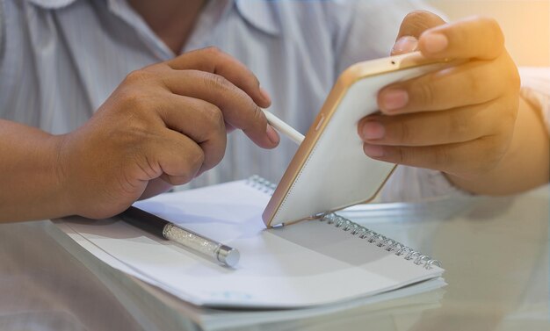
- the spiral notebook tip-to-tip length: 21.5 cm
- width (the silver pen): 0.9 cm
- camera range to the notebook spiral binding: 59.6 cm
